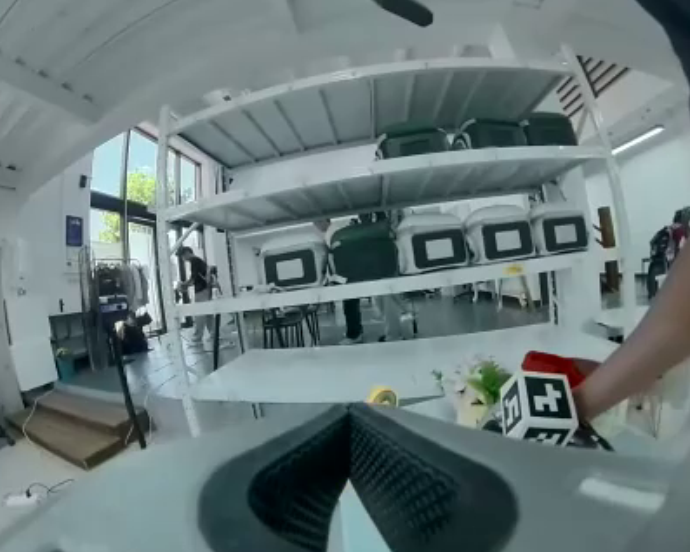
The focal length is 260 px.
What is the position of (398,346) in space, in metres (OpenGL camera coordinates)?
(0.296, -0.387, -1.391)

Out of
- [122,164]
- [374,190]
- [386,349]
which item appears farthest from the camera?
[122,164]

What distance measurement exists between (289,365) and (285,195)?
823mm

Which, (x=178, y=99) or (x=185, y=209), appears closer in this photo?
(x=185, y=209)

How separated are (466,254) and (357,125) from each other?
89.6 centimetres

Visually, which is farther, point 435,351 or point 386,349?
point 386,349

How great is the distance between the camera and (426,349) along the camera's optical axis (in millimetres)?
1253

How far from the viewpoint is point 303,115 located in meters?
1.150

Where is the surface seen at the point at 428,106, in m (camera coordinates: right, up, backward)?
(0.430, 0.880, -1.183)

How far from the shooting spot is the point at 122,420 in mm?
1487

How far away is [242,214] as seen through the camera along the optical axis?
1241 millimetres

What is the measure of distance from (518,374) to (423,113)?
1415 mm

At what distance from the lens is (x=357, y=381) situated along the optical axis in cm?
100.0

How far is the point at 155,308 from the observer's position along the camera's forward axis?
185.41 inches

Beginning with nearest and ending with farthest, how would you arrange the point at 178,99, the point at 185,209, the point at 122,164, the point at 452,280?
the point at 452,280, the point at 185,209, the point at 178,99, the point at 122,164

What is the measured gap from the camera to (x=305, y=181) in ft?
2.994

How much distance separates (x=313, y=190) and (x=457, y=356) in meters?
0.970

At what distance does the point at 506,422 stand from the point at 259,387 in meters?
0.967

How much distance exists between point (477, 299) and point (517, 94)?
3.904 m

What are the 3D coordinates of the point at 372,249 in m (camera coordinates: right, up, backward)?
(0.116, 0.113, -1.080)

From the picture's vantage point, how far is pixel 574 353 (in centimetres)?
85.3

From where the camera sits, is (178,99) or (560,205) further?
(178,99)

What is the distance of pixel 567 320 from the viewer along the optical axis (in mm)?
1264
